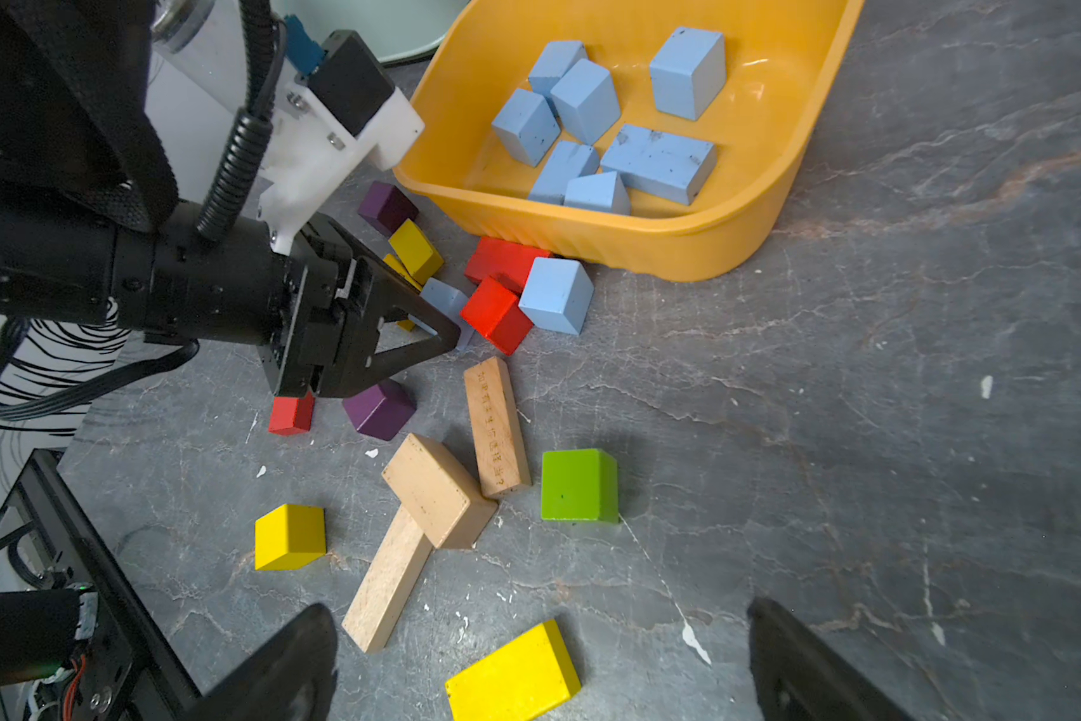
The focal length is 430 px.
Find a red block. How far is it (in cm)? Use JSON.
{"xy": [491, 313], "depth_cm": 24.9}
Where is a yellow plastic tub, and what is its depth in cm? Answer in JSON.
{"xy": [788, 40], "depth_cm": 22.8}
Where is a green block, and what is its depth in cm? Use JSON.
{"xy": [580, 471], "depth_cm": 19.6}
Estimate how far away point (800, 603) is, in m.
0.172
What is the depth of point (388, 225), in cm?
33.8
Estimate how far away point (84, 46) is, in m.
0.117
